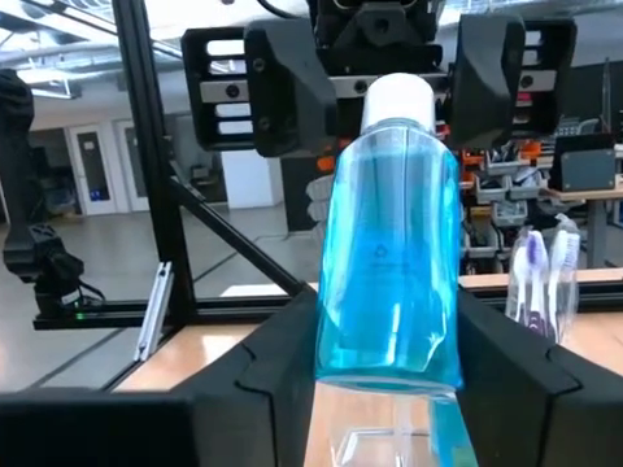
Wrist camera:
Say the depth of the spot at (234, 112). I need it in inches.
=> 8.4 inches
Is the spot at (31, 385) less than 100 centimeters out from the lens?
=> No
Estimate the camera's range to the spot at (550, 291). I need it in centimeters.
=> 31.3 centimeters
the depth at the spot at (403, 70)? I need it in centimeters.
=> 20.3 centimeters
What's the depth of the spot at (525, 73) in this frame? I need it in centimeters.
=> 20.0 centimeters
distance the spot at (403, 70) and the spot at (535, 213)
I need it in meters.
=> 2.185 meters
